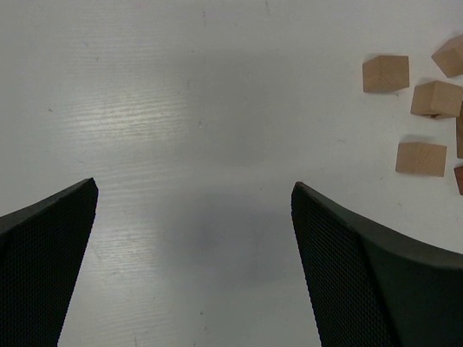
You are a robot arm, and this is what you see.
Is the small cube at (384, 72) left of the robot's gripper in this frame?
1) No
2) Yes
1

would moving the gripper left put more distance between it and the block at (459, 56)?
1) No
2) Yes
2

